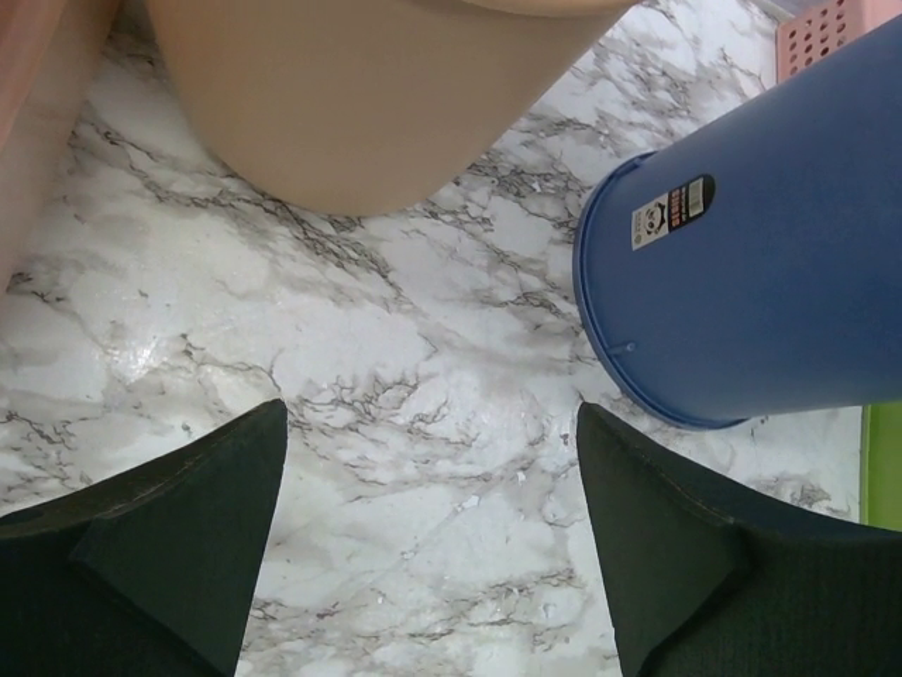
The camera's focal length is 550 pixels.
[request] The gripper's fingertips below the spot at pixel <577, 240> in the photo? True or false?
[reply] true
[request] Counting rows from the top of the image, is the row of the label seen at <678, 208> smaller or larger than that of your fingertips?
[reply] smaller
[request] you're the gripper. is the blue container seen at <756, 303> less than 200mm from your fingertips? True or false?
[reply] false
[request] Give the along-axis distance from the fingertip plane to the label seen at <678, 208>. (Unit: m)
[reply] 0.212m
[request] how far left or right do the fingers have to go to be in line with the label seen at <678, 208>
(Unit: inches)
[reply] right: 5.9in
